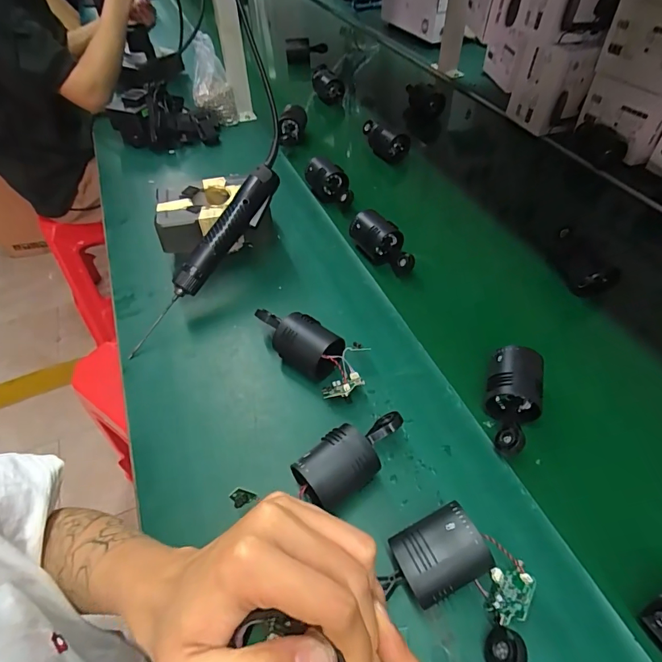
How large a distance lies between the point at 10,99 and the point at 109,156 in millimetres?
324

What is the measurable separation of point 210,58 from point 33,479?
0.881 meters

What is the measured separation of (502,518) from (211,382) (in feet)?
1.088

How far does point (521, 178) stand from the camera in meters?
0.956

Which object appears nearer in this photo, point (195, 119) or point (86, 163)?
point (195, 119)

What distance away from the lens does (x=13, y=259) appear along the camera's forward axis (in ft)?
6.411

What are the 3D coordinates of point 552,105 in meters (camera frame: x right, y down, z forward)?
(0.438, -0.446, 0.827)

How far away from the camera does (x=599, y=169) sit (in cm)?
78.8

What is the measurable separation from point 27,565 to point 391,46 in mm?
1638

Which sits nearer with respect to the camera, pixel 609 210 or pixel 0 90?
pixel 609 210

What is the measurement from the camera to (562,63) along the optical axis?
2.623 ft

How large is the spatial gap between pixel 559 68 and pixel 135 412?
37.24 inches

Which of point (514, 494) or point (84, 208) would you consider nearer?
point (514, 494)

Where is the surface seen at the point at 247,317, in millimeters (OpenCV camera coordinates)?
(-112, -18, 556)

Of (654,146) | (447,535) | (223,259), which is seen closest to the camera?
(447,535)

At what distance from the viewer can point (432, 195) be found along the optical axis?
94.4 cm

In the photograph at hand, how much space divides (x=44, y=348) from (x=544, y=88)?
1.737 meters

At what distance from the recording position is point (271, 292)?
1.953 feet

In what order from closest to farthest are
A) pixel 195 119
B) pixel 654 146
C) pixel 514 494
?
pixel 514 494
pixel 654 146
pixel 195 119

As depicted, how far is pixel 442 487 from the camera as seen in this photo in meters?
0.402

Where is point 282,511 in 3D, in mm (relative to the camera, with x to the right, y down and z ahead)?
(-21, 79, 182)

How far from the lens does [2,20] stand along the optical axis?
0.845m

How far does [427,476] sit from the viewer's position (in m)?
0.410
